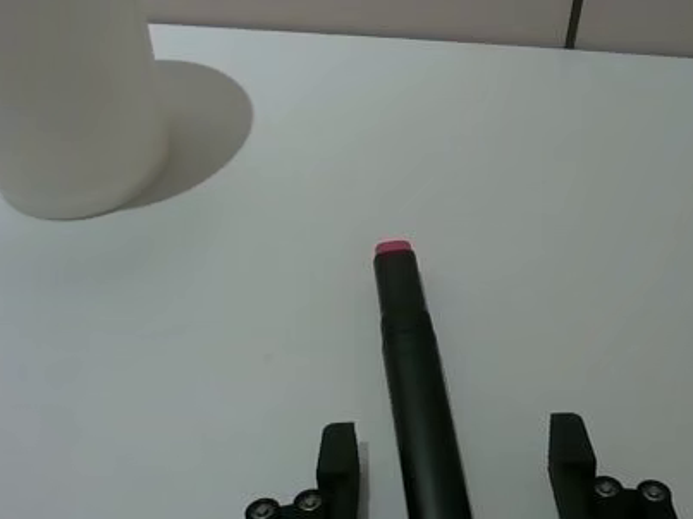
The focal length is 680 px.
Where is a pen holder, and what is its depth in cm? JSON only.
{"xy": [23, 38], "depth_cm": 18.0}
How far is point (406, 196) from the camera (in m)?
0.250
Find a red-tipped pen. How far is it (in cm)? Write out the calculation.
Pixel: (413, 382)
Endpoints: (395, 419), (450, 408)
Apparent size = √((450 - 395)² + (419 - 408)²) = 56 px
Physical size ≈ 1.5 cm
Depth = focal length · physical size / apparent size = 680 · 1.5 / 56 = 18.2 cm
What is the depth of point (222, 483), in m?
0.189
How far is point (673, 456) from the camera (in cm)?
19.5
